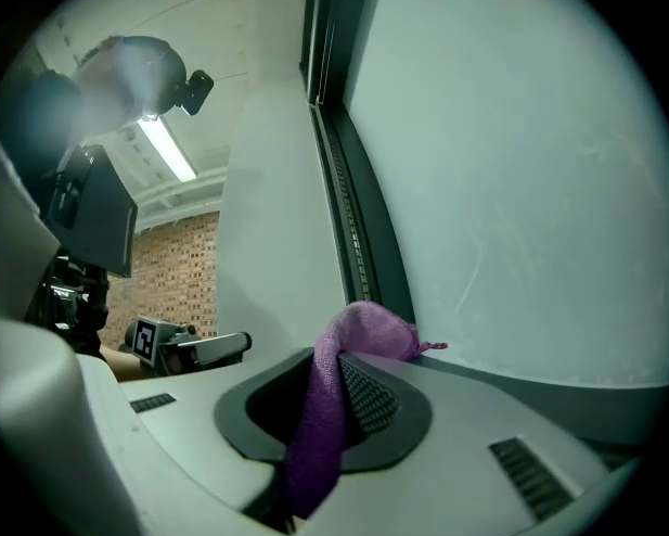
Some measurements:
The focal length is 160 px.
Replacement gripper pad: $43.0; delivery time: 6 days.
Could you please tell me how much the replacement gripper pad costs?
The replacement gripper pad costs $43.0.

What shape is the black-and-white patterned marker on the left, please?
Square

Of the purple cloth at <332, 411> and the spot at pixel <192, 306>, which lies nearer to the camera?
The purple cloth at <332, 411>

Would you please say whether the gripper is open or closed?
Closed on the cloth

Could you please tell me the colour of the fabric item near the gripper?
Purple

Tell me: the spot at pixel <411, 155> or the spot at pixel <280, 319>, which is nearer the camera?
The spot at pixel <411, 155>

